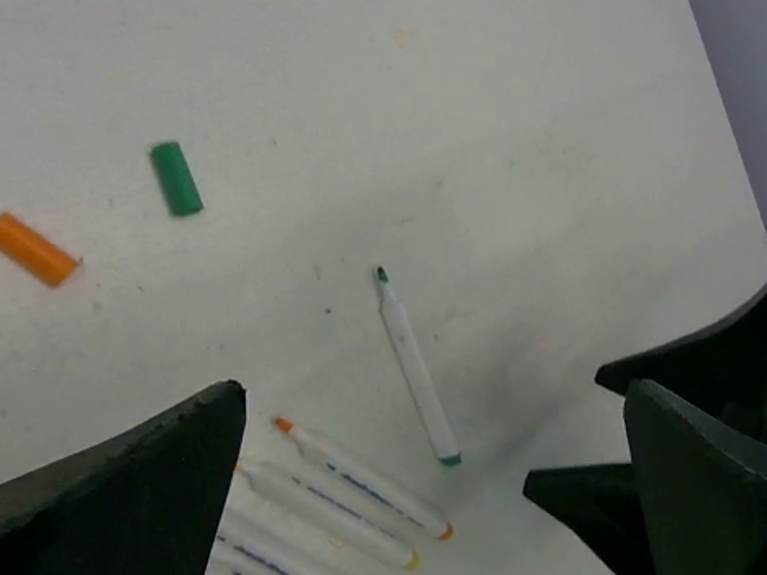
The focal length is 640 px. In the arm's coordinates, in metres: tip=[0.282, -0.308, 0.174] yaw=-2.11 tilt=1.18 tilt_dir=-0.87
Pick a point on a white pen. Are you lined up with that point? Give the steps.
White pen: pixel (415, 371)
Going straight down, the gripper lands at: (216, 406)
Error right in the image ≈ 0.102 m
Error up in the image ≈ 0.022 m
Image right, in the arm's axes = (cos(yaw), sin(yaw)) = (cos(-2.11), sin(-2.11)) = (-0.513, -0.858)
Image up, in the arm's axes = (-sin(yaw), cos(yaw)) = (0.858, -0.513)
Move = error right * image right + error up * image up = 0.102 * (-0.513, -0.858) + 0.022 * (0.858, -0.513) = (-0.033, -0.099) m
New position = tip + move = (0.282, -0.308) + (-0.033, -0.099) = (0.249, -0.407) m
Distance to move = sqrt((-0.033)^2 + (-0.099)^2) = 0.104 m
Lined up (within 0.02 m)? 0.104 >= 0.02, so no
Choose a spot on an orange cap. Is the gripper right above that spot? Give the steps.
Orange cap: pixel (7, 235)
Going straight down, the gripper lands at: (216, 406)
Error right in the image ≈ -0.083 m
Error up in the image ≈ 0.060 m
Image right, in the arm's axes = (cos(yaw), sin(yaw)) = (cos(-2.11), sin(-2.11)) = (-0.513, -0.858)
Image up, in the arm's axes = (-sin(yaw), cos(yaw)) = (0.858, -0.513)
Move = error right * image right + error up * image up = -0.083 * (-0.513, -0.858) + 0.060 * (0.858, -0.513) = (0.094, 0.040) m
New position = tip + move = (0.282, -0.308) + (0.094, 0.040) = (0.376, -0.268) m
Distance to move = sqrt(0.094^2 + 0.040^2) = 0.102 m
Lined up (within 0.02 m)? 0.102 >= 0.02, so no
